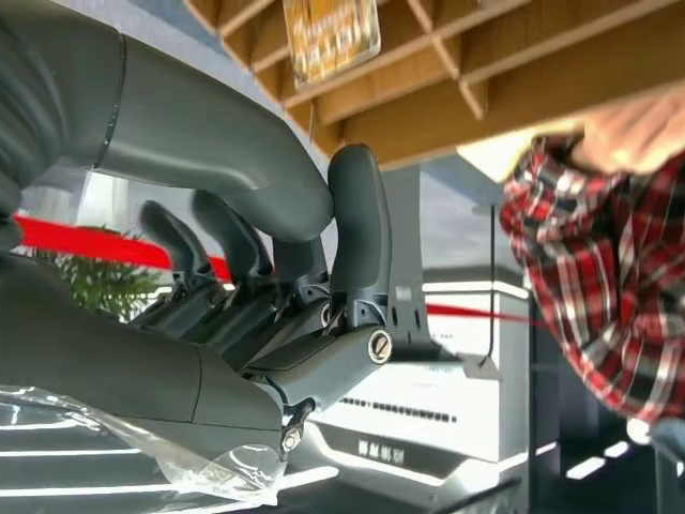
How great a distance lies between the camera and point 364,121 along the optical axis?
28.1 cm

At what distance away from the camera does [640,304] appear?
0.623 m

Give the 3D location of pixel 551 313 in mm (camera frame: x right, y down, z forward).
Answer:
(307, 83, 681)

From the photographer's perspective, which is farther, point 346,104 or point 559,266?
point 559,266

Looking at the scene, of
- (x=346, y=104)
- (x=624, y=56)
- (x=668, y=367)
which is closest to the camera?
(x=624, y=56)

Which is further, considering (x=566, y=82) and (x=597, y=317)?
(x=597, y=317)

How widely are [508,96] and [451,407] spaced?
4.912 m

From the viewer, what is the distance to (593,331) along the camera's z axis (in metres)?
0.629

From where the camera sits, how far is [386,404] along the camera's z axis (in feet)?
16.235

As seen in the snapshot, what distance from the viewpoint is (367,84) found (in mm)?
251

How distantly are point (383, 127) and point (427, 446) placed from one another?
16.260ft

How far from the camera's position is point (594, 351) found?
627 mm

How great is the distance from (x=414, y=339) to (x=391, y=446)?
4127 millimetres

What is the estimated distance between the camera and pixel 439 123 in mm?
245

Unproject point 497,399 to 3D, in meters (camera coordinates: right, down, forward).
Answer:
(1.544, 1.430, 4.608)

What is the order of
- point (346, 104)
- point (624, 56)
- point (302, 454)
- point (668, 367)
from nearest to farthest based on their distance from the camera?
point (624, 56) → point (346, 104) → point (668, 367) → point (302, 454)

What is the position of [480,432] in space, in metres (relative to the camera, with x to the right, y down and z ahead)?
(1.369, 1.746, 4.584)

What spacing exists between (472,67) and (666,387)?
592 mm

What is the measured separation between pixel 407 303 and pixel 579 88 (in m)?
0.966

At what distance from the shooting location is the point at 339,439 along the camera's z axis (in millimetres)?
4997

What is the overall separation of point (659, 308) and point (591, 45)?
1.767 ft

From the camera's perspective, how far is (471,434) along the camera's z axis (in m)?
4.607

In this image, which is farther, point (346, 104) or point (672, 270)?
point (672, 270)
